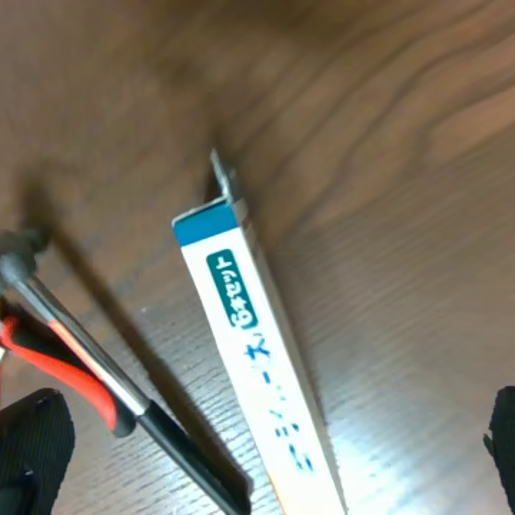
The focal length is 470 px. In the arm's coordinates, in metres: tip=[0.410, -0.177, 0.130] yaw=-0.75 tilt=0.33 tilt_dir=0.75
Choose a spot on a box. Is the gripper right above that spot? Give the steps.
Box: at (255, 359)
Where the gripper would land: (268, 336)
Gap right in the picture ~ -0.005 m
Gap up in the picture ~ -0.010 m
Picture right, in the arm's axes = (cos(yaw), sin(yaw)) = (cos(-0.75), sin(-0.75)) = (0.732, -0.682)
Picture up, in the arm's axes = (-sin(yaw), cos(yaw)) = (0.682, 0.732)
Move = gap right * picture right + gap up * picture up = -0.005 * (0.732, -0.682) + (-0.010) * (0.682, 0.732) = (-0.010, -0.004) m
New position = tip + move = (0.410, -0.177) + (-0.010, -0.004) = (0.400, -0.181) m
Distance to move = sqrt((-0.010)**2 + (-0.004)**2) = 0.011 m
Lined up (within 0.02 m)? 0.011 < 0.02, so yes
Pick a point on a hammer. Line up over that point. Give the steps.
Hammer: at (92, 359)
Where the gripper would land: (268, 336)
Gap right in the picture ~ -0.080 m
Gap up in the picture ~ -0.025 m
Picture right, in the arm's axes = (cos(yaw), sin(yaw)) = (cos(-0.75), sin(-0.75)) = (0.732, -0.682)
Picture up, in the arm's axes = (-sin(yaw), cos(yaw)) = (0.682, 0.732)
Move = gap right * picture right + gap up * picture up = -0.080 * (0.732, -0.682) + (-0.025) * (0.682, 0.732) = (-0.076, 0.036) m
New position = tip + move = (0.410, -0.177) + (-0.076, 0.036) = (0.334, -0.141) m
Distance to move = sqrt((-0.076)**2 + 0.036**2) = 0.084 m
Lined up already (within 0.02 m)? 0.084 >= 0.02, so no
